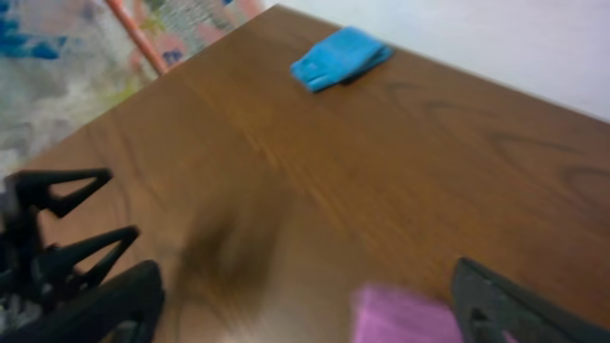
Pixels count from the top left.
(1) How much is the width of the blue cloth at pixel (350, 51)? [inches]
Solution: 6.4
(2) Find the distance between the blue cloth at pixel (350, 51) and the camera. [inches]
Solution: 22.9
